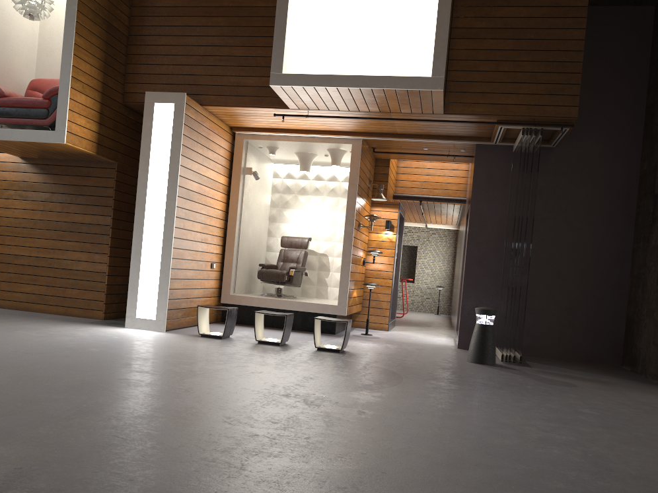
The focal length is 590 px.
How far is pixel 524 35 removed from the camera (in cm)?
731

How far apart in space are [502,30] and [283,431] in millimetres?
5996

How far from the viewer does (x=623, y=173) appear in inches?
327

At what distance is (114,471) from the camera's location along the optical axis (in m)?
2.50

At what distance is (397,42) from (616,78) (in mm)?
3136

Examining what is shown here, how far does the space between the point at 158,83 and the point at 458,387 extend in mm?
5802

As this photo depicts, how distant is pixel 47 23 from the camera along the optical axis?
28.4ft

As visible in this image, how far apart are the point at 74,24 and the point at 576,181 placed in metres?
6.94

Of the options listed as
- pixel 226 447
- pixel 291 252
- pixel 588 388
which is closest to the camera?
pixel 226 447

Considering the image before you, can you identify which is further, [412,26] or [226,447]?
[412,26]

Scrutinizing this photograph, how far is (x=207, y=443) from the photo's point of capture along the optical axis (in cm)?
302

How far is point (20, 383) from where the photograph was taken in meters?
3.99

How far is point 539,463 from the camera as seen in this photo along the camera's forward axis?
3.17 meters

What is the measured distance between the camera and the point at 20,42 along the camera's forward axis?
834cm

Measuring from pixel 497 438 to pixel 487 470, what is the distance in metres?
0.70

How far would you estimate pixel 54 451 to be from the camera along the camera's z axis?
268 cm

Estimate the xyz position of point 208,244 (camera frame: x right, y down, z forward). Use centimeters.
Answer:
(-178, -3, 865)

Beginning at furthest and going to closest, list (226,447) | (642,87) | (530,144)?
(642,87), (530,144), (226,447)

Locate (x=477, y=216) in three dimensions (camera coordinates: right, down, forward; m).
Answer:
(2.19, -0.43, 8.65)

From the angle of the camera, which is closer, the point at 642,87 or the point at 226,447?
the point at 226,447

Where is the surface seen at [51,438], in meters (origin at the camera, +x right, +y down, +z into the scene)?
(-1.38, 0.96, 2.87)

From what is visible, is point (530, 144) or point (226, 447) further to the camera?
point (530, 144)

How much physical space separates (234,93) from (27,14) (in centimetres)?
271
